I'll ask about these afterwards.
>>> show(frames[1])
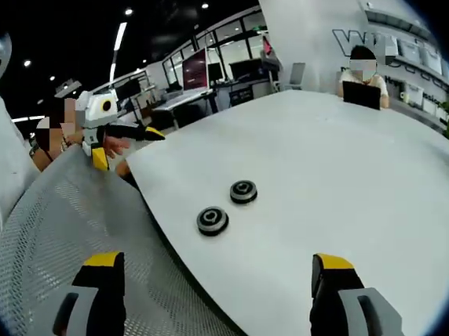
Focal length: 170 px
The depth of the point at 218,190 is 291 millimetres.
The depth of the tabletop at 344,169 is 262 millimetres.
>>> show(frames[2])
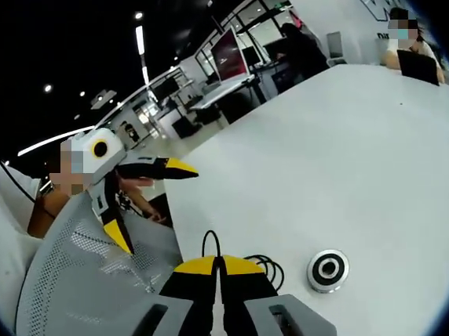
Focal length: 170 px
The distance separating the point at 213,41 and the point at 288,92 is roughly 4855 millimetres.
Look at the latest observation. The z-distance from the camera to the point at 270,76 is 1807 millimetres.
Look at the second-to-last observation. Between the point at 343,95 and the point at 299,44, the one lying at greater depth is the point at 299,44.
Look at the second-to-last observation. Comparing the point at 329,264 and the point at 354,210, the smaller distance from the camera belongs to the point at 329,264.
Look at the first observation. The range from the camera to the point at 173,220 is 249 millimetres.
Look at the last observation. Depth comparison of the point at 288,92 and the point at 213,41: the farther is the point at 213,41.
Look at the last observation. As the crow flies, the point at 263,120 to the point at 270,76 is 1738 millimetres.
